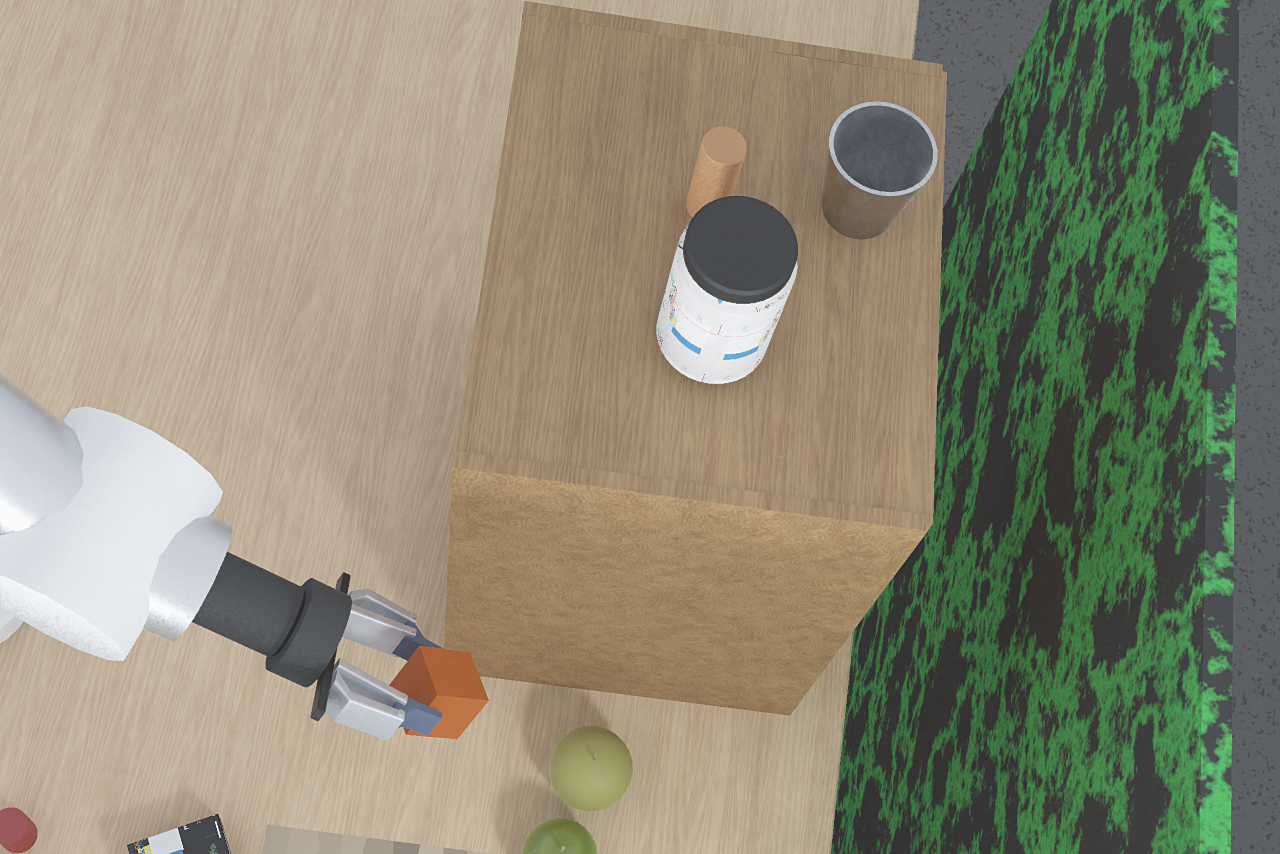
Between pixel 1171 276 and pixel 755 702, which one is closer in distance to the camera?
pixel 1171 276

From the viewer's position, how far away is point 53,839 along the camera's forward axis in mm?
1465

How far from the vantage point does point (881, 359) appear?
1203mm

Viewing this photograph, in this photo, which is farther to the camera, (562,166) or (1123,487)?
(1123,487)

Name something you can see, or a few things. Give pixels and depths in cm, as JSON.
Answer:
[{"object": "jar", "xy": [727, 289], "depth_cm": 106.8}]

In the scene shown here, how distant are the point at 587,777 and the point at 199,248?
63.5 cm

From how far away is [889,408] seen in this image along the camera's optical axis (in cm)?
118.9

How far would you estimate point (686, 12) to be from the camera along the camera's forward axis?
6.152 feet

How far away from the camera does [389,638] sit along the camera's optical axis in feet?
3.862

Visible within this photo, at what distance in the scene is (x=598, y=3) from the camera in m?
1.867

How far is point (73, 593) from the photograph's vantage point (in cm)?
102.7

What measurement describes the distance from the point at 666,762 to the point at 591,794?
9.8cm

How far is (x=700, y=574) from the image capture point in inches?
50.05

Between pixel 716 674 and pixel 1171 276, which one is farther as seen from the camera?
pixel 716 674

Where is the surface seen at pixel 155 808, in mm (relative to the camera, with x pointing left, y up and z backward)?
(403, -317, -1484)

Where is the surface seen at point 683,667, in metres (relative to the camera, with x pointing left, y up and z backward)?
(-0.036, -0.199, -1.479)

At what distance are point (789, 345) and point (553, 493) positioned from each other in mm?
189

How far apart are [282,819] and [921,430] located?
0.661m
